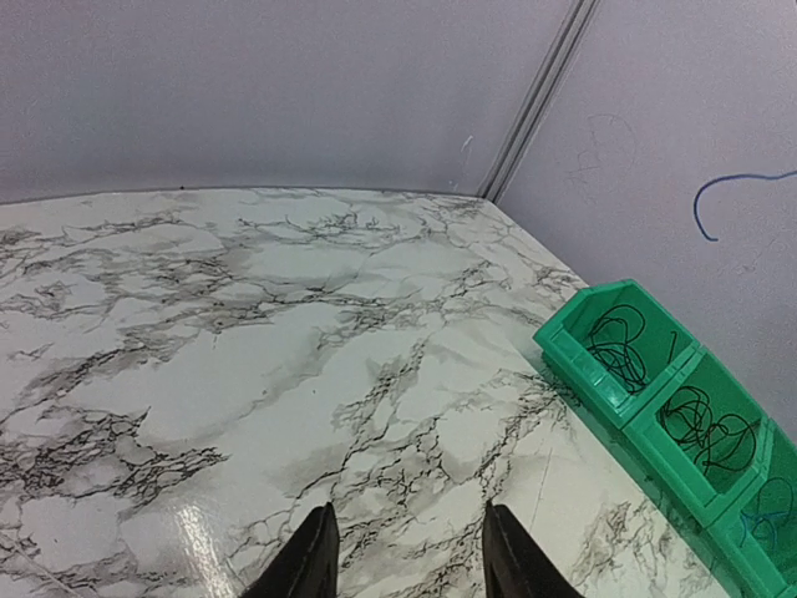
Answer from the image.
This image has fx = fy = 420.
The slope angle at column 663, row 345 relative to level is 85 degrees.
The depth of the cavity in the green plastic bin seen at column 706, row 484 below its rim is 7.6cm.
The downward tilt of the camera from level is 34 degrees.
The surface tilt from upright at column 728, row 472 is 1 degree.
